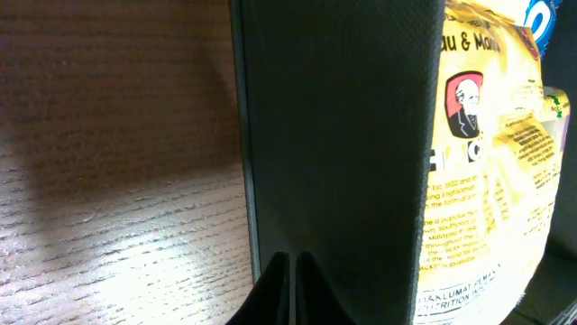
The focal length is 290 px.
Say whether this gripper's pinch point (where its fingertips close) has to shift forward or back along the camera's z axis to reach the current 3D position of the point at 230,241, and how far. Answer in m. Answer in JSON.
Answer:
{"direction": "forward", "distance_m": 0.034}

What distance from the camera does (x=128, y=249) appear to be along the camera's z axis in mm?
107

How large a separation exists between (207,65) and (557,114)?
0.496 ft

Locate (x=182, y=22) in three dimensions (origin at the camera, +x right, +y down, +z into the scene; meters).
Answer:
(-0.037, -0.048, 0.099)

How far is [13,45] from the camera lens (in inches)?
3.12

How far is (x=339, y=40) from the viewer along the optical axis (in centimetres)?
6.7

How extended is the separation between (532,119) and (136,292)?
16.6 cm

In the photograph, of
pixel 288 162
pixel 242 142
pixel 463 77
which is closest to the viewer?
pixel 463 77

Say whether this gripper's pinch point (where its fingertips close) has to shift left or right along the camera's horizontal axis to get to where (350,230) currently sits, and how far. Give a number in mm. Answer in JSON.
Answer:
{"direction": "right", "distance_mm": 17}

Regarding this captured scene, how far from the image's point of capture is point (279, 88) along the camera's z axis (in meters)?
0.093

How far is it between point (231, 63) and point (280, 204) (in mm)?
56

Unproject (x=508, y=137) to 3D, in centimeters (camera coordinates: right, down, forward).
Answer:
(7.3, -0.9, 9.8)

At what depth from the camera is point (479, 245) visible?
0.082 meters

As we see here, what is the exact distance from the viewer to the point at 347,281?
8.3 cm

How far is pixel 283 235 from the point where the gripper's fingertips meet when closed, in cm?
1.6

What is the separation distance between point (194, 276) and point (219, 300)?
19mm

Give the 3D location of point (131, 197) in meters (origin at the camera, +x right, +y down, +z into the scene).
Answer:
(-0.057, 0.012, 0.103)

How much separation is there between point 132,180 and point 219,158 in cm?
3.2

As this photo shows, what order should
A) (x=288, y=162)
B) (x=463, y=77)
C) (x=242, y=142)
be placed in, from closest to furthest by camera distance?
1. (x=463, y=77)
2. (x=288, y=162)
3. (x=242, y=142)

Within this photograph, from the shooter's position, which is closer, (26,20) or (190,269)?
(26,20)

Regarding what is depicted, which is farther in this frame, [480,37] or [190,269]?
[190,269]

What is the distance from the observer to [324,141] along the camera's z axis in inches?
3.12

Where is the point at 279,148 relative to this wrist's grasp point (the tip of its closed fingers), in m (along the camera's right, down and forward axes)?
(-0.003, -0.039, 0.005)

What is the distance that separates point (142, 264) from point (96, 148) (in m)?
0.047

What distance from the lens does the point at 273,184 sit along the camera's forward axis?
11.0 cm

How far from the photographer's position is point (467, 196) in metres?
0.078

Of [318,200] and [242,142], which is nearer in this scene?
[318,200]
